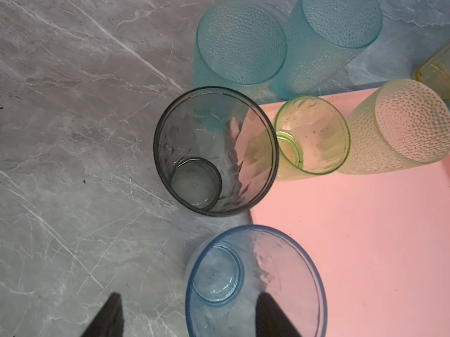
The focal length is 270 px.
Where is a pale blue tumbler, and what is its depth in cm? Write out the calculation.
Location: (335, 20)
Edge pixels: (287, 22), (354, 56)
Apparent size = √((354 - 287)² + (56 - 22)²) = 75 px
Actual size ≈ 6.9 cm
Distance = focal length · actual size / apparent size = 270 · 6.9 / 75 = 24.8 cm
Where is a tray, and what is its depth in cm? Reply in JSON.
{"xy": [427, 336], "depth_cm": 29.0}
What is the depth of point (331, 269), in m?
0.298
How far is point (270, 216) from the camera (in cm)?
30.6
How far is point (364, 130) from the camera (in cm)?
23.9
